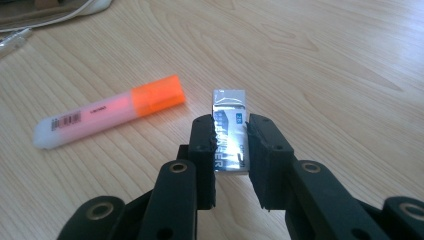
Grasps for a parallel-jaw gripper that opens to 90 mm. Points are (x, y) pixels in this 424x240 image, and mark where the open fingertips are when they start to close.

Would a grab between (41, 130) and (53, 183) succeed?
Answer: No

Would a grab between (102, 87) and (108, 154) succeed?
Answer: Yes

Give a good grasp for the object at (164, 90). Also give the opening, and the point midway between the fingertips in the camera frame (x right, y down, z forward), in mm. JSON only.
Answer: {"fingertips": [[110, 94], [117, 139]], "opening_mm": 46, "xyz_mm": [-80, -3, 178]}

